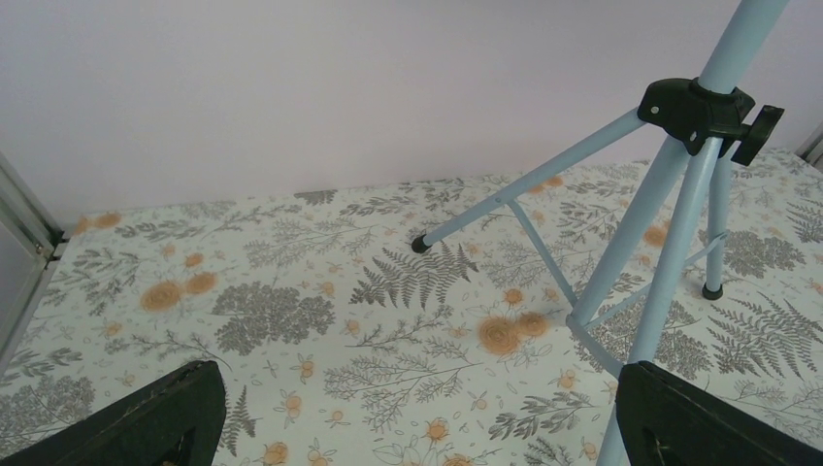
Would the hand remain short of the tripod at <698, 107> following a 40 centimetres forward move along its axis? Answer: No.
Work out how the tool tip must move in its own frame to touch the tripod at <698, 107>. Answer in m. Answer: It's 0.159 metres right, 0.035 metres up and 0.177 metres forward in the gripper's frame.
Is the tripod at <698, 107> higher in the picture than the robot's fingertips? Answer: Yes.
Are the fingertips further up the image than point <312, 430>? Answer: Yes.
